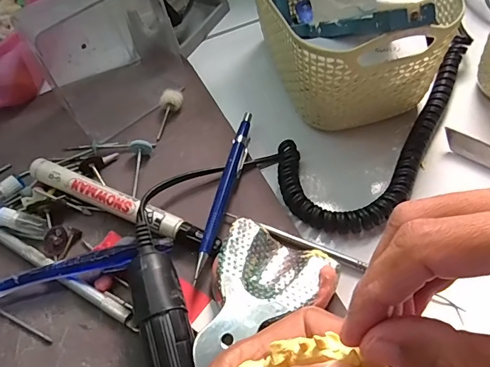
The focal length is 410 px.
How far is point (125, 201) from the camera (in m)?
0.270
